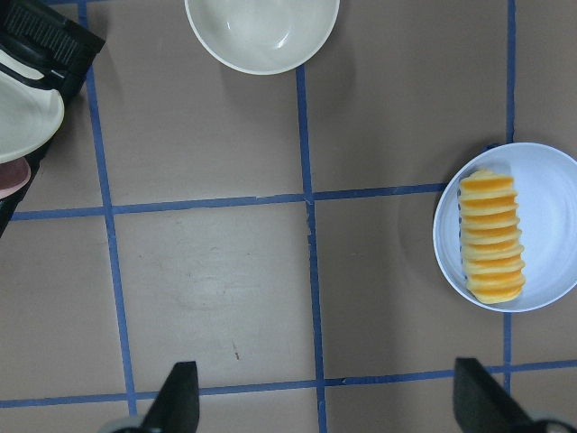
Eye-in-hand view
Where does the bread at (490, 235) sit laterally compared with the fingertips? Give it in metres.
That's 0.207 metres right.
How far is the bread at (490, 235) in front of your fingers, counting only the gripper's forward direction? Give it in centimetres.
That'd be 30.7 centimetres.
